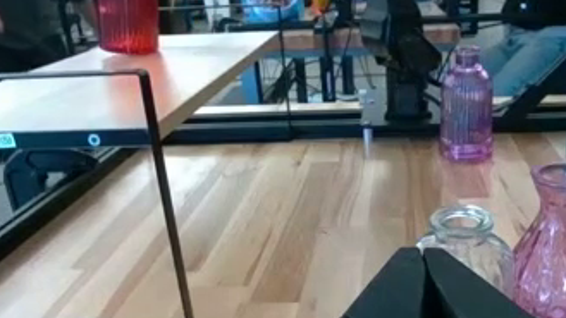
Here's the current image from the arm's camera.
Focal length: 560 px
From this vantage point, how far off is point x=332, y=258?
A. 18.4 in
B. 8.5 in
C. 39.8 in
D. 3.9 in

A

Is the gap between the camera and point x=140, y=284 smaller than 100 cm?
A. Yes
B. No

A

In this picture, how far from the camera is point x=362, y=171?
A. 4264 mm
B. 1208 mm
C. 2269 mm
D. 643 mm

D

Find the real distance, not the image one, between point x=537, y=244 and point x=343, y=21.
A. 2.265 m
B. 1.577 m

B

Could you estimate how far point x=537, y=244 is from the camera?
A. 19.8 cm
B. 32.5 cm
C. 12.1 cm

B

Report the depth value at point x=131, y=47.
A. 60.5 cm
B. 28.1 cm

A

